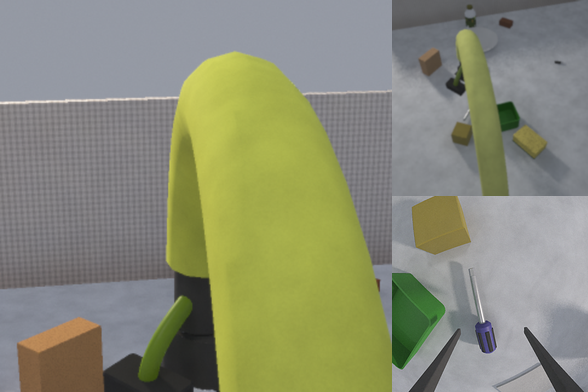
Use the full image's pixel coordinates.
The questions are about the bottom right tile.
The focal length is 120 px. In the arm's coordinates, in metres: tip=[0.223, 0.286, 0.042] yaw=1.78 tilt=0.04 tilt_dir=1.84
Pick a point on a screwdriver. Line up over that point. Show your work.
Screwdriver: at (483, 325)
Where the gripper would land: (490, 316)
Gap right in the image: about -0.010 m
Gap up in the image: about -0.005 m
Image right, in the arm's axes = (cos(yaw), sin(yaw)) = (cos(1.78), sin(1.78)) = (-0.208, 0.978)
Image up, in the arm's axes = (-sin(yaw), cos(yaw)) = (-0.978, -0.208)
Move = gap right * image right + gap up * image up = -0.010 * (-0.208, 0.978) + (-0.005) * (-0.978, -0.208) = (0.007, -0.009) m
Goal = tip + move = (0.223, 0.286) + (0.007, -0.009) = (0.230, 0.277) m
Length of the move = sqrt(0.007^2 + (-0.009)^2) = 0.011 m
Lined up before moving (within 0.02 m)? 0.011 < 0.02, so yes
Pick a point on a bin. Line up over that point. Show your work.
Bin: at (402, 317)
Where the gripper would land: (490, 316)
Gap right in the image: about -0.150 m
Gap up in the image: about -0.005 m
Image right, in the arm's axes = (cos(yaw), sin(yaw)) = (cos(1.78), sin(1.78)) = (-0.208, 0.978)
Image up, in the arm's axes = (-sin(yaw), cos(yaw)) = (-0.978, -0.208)
Move = gap right * image right + gap up * image up = -0.150 * (-0.208, 0.978) + (-0.005) * (-0.978, -0.208) = (0.036, -0.146) m
Goal = tip + move = (0.223, 0.286) + (0.036, -0.146) = (0.259, 0.140) m
Length of the move = sqrt(0.036^2 + (-0.146)^2) = 0.150 m
Lined up before moving (within 0.02 m)? 0.150 >= 0.02, so no
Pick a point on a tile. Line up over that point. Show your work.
Tile: at (528, 382)
Where the gripper would land: (490, 316)
Gap right in the image: about 0.072 m
Gap up in the image: about -0.149 m
Image right, in the arm's axes = (cos(yaw), sin(yaw)) = (cos(1.78), sin(1.78)) = (-0.208, 0.978)
Image up, in the arm's axes = (-sin(yaw), cos(yaw)) = (-0.978, -0.208)
Move = gap right * image right + gap up * image up = 0.072 * (-0.208, 0.978) + (-0.149) * (-0.978, -0.208) = (0.131, 0.101) m
Goal = tip + move = (0.223, 0.286) + (0.131, 0.101) = (0.354, 0.387) m
Length of the move = sqrt(0.131^2 + 0.101^2) = 0.165 m
Lined up before moving (within 0.02 m)? 0.165 >= 0.02, so no
